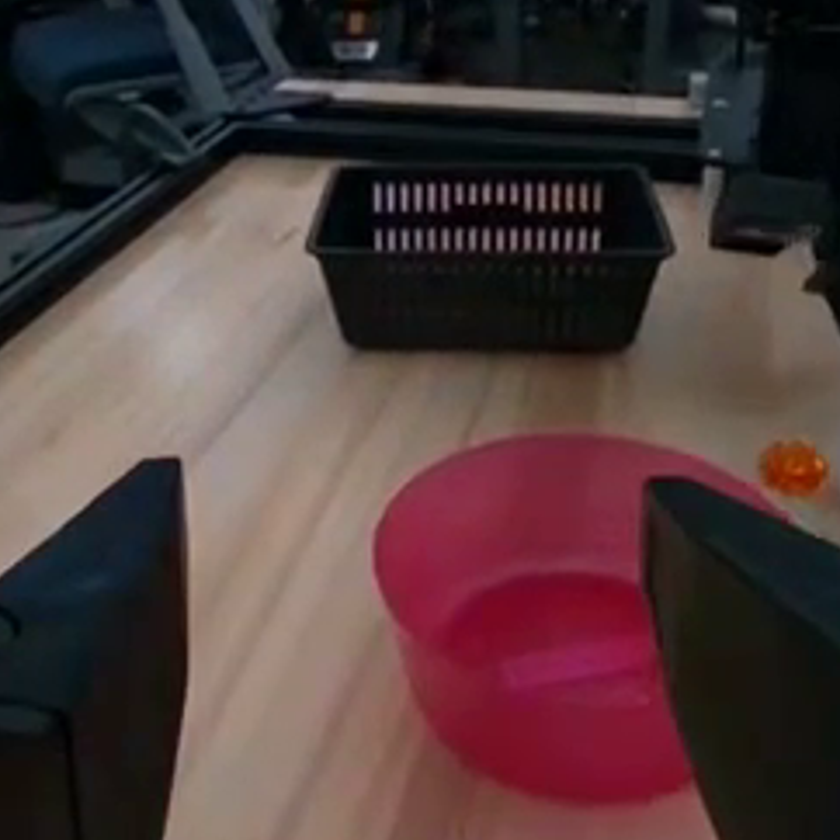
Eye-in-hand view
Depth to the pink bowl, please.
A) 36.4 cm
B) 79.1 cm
A
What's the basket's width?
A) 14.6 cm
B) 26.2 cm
A
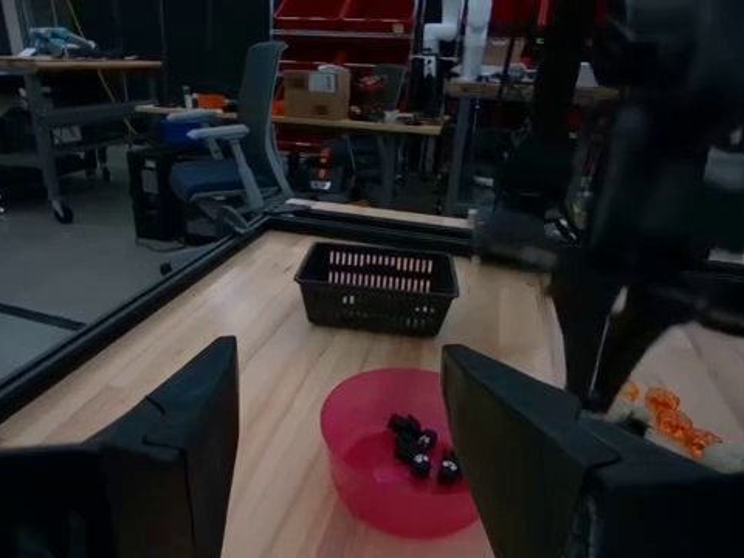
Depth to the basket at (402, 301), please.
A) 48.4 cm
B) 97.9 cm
A
